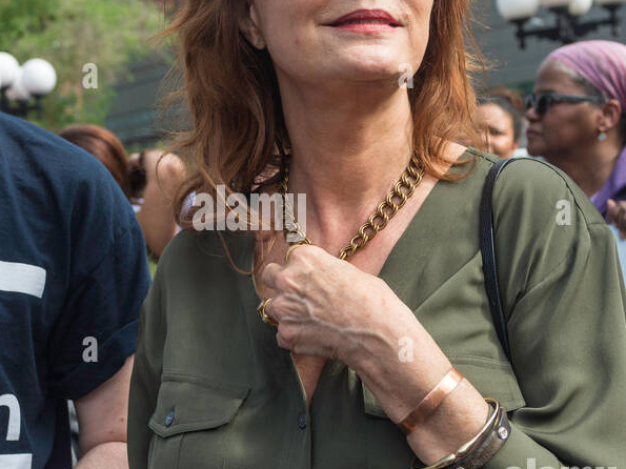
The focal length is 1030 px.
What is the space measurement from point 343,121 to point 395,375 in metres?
0.58

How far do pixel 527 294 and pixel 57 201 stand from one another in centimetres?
99

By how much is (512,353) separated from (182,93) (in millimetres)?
998

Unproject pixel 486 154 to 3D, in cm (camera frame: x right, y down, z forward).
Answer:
(31, -15, 190)

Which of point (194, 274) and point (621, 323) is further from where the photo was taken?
point (194, 274)

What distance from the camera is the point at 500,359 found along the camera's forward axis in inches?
64.9

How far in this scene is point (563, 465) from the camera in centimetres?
153

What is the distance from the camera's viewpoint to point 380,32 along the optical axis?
183 cm

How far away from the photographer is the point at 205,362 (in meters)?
1.81

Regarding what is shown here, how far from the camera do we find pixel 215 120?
7.03 ft

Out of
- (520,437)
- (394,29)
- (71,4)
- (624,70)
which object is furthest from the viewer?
(71,4)

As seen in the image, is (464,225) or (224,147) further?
(224,147)

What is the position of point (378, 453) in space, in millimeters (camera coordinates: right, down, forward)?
(101, 342, 1610)

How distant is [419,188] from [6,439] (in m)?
0.94

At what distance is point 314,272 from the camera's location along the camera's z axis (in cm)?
165

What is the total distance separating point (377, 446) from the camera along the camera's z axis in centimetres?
161

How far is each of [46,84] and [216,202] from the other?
1556 centimetres

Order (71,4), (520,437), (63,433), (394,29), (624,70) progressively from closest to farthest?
(520,437) → (394,29) → (63,433) → (624,70) → (71,4)

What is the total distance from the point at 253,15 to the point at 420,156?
18.7 inches

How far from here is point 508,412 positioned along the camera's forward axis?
1.60m

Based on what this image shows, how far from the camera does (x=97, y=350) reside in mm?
2111

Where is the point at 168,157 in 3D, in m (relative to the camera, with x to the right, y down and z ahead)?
(-0.38, -0.20, 2.67)
